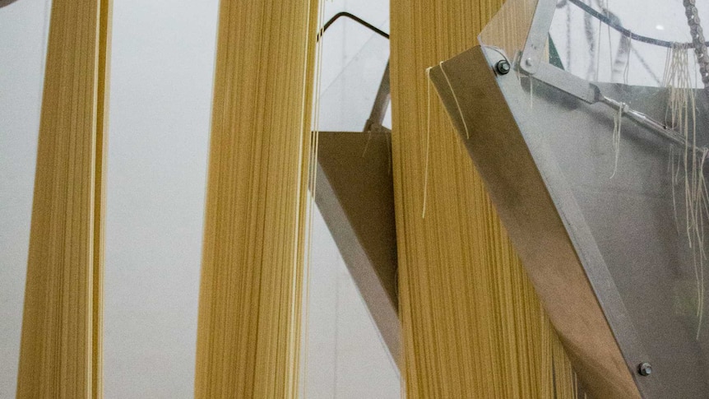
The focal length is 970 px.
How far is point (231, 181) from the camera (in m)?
1.540
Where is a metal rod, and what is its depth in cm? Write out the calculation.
Location: (354, 20)
Edges: (325, 22), (388, 34)
Size in pixels = sqrt((388 - 325)**2 + (34 - 22)**2) = 64 px
Actual size ~ 12.3 cm
Depth = focal length * actual size / size in pixels = 970 * 12.3 / 64 = 186.4 cm
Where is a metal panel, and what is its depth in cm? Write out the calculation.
Location: (363, 219)
Edges: (343, 132), (394, 360)
Size in pixels = sqrt((394 - 343)**2 + (360 - 132)**2) = 234 px
Actual size ~ 41.0 cm
Depth = focal length * actual size / size in pixels = 970 * 41.0 / 234 = 170.0 cm
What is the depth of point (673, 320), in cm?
136.7
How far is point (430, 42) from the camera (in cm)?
161.3
